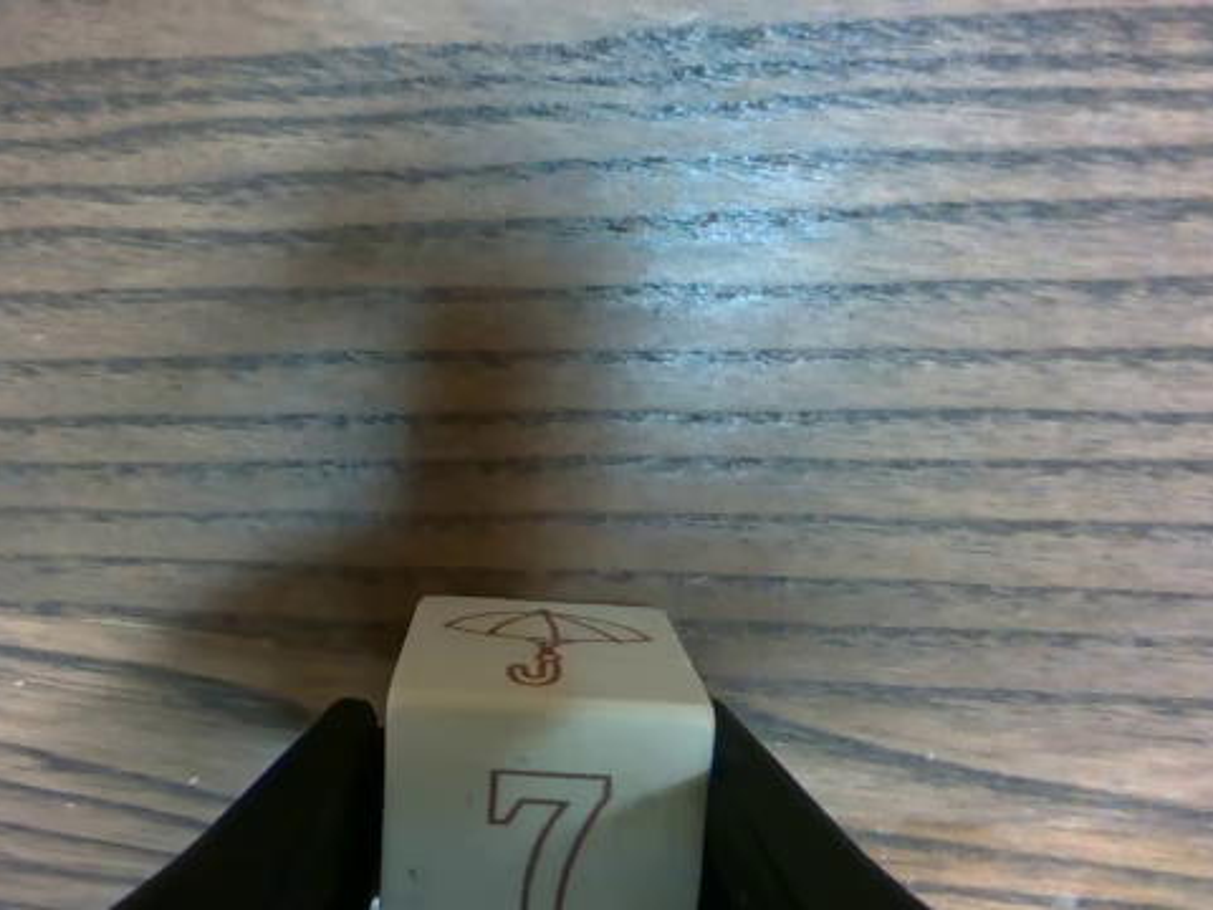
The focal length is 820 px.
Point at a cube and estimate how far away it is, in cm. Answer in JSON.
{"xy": [547, 698], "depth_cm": 7.7}
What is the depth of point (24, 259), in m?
0.099
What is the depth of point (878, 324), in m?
0.099
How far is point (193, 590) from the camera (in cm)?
10.4
